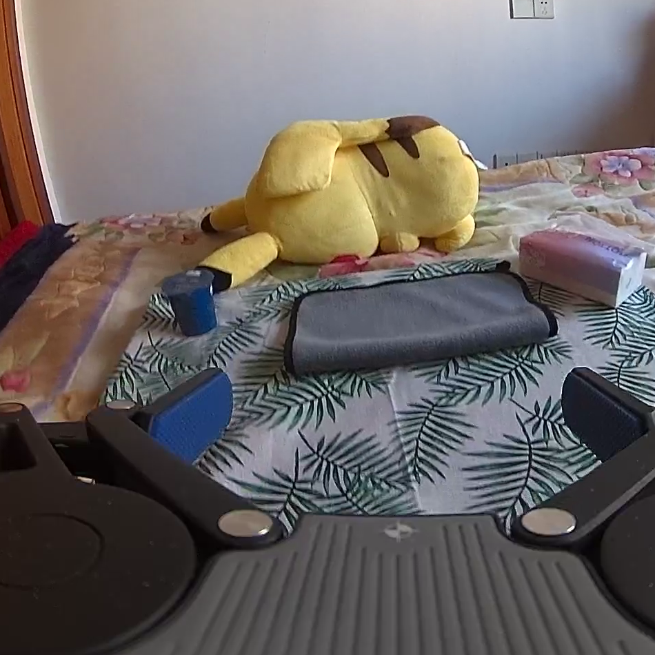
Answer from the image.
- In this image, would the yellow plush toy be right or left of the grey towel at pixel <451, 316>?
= left
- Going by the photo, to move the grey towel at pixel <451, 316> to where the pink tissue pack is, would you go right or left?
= right
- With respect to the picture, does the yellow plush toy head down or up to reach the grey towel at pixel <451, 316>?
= down
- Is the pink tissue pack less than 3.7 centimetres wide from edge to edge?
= no
